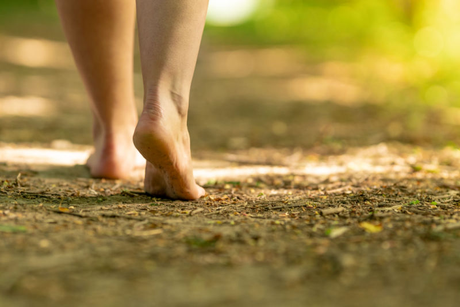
- The twig at <73, 214> is further than the point at <26, 256> by how much?
- ~7.2 inches
- Depth estimate for the point at <425, 242>, please.
- ~44.8 inches
- Say whether the point at <430, 239> is located less than 90 inches from the camera that shot this. Reply YES or NO.
- YES
